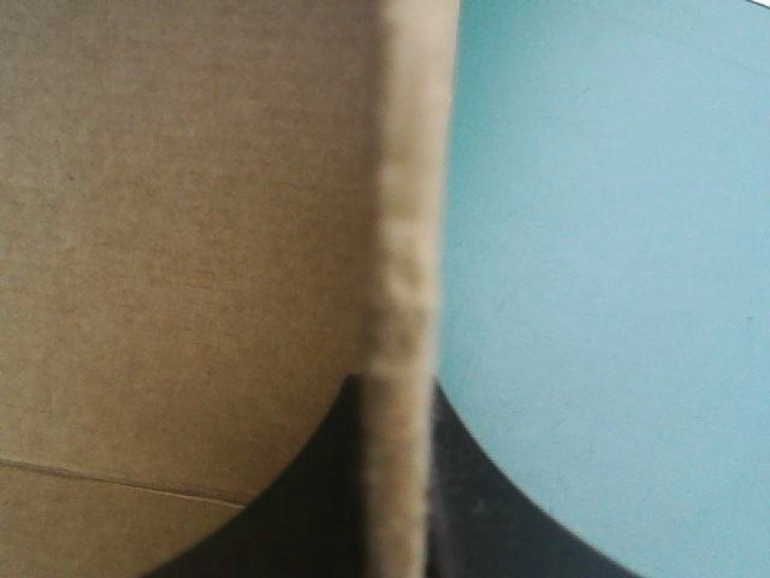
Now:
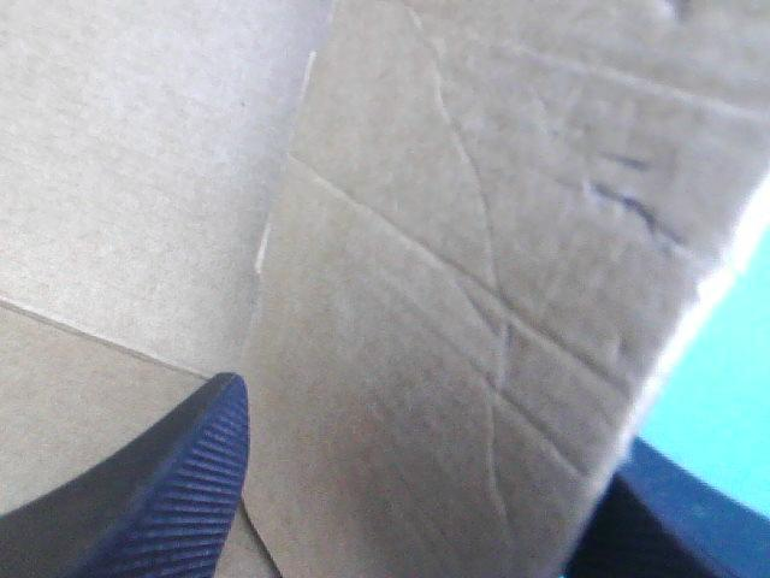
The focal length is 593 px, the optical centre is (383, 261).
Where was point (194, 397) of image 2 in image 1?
on the gripper
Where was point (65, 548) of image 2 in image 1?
on the gripper
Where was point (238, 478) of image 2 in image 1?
on the gripper
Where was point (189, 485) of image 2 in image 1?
on the gripper
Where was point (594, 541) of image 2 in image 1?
on the gripper
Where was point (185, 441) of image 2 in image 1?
on the gripper
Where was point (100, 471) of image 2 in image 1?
on the gripper
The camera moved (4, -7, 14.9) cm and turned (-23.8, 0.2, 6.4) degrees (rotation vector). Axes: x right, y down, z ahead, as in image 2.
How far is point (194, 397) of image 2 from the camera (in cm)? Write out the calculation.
In image 1: it moves with the camera, so can't triangulate
Depth ~ 10.5 cm
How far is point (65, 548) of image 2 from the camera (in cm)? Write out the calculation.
In image 1: it moves with the camera, so can't triangulate
Depth ~ 6.3 cm
